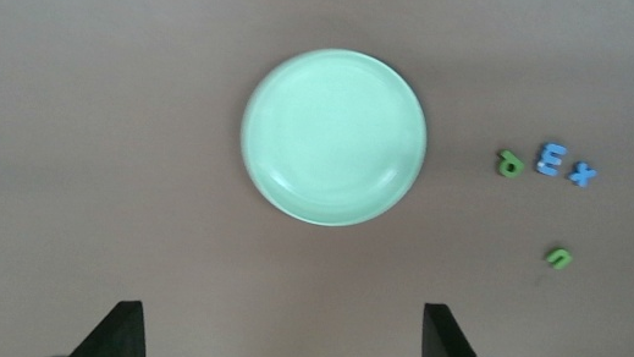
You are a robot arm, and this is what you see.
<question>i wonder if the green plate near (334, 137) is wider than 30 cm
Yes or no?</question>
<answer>no</answer>
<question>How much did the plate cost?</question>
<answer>The photo doesn't show the price, so I can't tell.</answer>
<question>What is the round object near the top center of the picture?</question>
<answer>It is a mint-green plate.</answer>
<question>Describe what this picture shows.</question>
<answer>A mint-green plate and four small green and blue letter- or symbol-shaped pieces lie on a plain grayish-brown surface, with two dark gripper fingers at the bottom edge.</answer>
